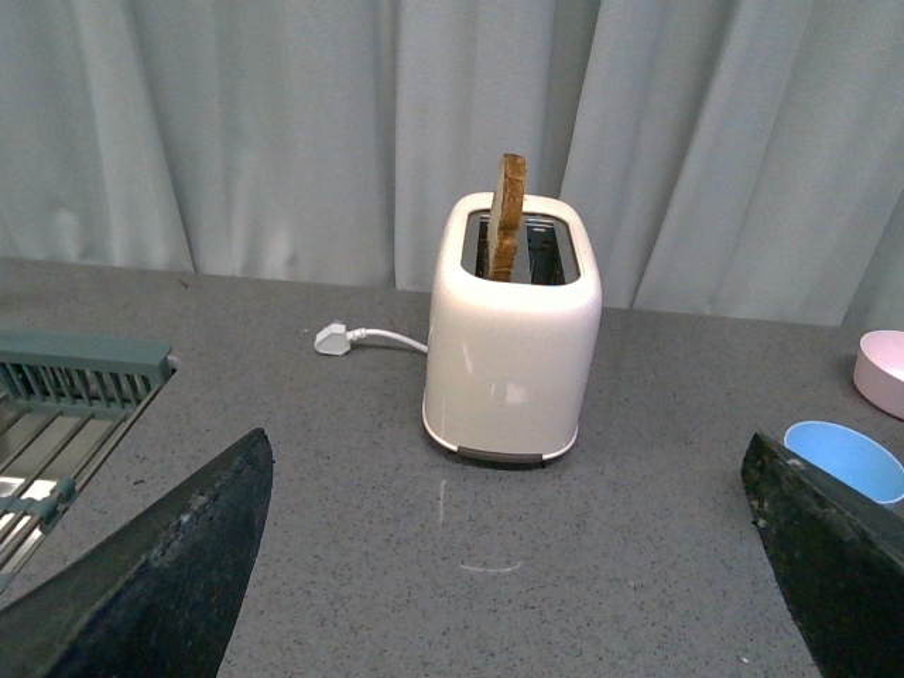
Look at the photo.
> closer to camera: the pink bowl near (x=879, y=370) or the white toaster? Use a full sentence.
In this photo, of the pink bowl near (x=879, y=370) and the white toaster, the one closer to the camera is the white toaster.
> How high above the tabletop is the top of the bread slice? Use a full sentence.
Measured up from the tabletop, the highest point of the bread slice is at 23.5 centimeters.
